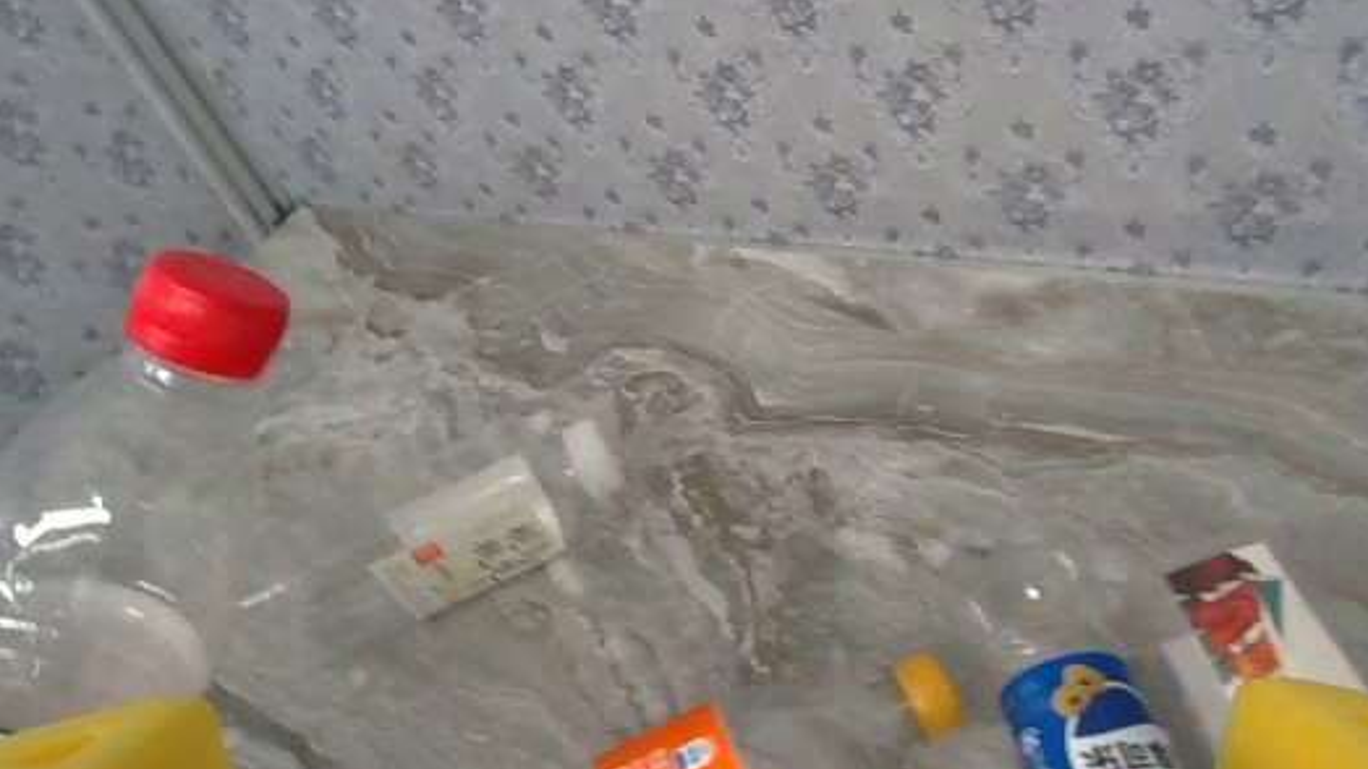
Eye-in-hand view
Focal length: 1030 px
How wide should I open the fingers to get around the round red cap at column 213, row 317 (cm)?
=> Around 3.0 cm, I'd say.
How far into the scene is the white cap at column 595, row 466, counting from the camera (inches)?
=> Approximately 19.8 in.
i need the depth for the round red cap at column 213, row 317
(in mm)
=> Estimated at 218 mm.
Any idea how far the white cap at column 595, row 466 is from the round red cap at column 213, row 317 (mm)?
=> ~295 mm
